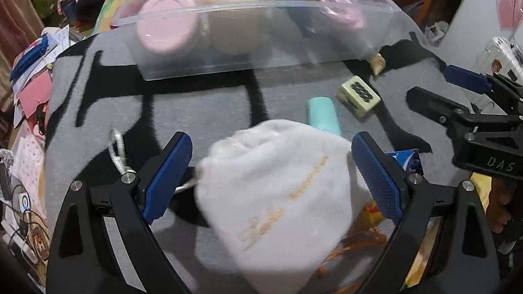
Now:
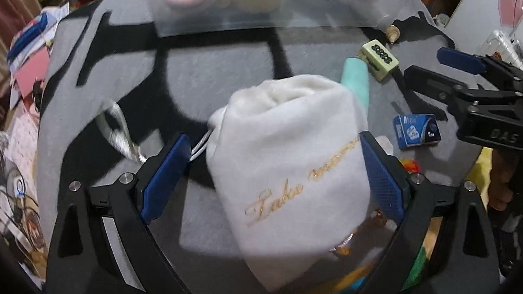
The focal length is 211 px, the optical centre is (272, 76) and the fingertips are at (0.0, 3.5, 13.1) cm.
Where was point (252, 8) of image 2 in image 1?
[231, 50]
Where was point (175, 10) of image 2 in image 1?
[157, 57]
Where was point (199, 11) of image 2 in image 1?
[180, 57]
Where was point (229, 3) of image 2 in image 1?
[210, 43]
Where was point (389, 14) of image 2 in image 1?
[374, 45]
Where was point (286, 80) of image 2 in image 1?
[257, 127]
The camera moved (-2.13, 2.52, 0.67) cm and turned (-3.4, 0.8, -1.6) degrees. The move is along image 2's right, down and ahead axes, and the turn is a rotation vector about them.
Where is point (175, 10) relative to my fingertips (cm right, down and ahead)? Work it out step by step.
Same point in image 1: (157, 57)
Lens distortion: too large to triangulate
Depth by eye ≈ 15.1 cm
Right of the camera ≈ -7.8 cm
Down from the camera ≈ -5.3 cm
From the fingertips = (right, down, depth) - fingertips = (-7.8, -5.3, 15.1) - (0.0, 3.5, 13.1) = (-7.8, -8.8, 2.0) cm
Between the fingers? no
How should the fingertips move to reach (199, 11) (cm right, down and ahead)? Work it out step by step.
Same point in image 1: (180, 57)
Lens distortion: too large to triangulate
Depth by eye ≈ 15.9 cm
Right of the camera ≈ -5.9 cm
Down from the camera ≈ -5.2 cm
From the fingertips = (right, down, depth) - fingertips = (-5.9, -5.2, 15.9) - (0.0, 3.5, 13.1) = (-5.9, -8.7, 2.8) cm
Between the fingers? no
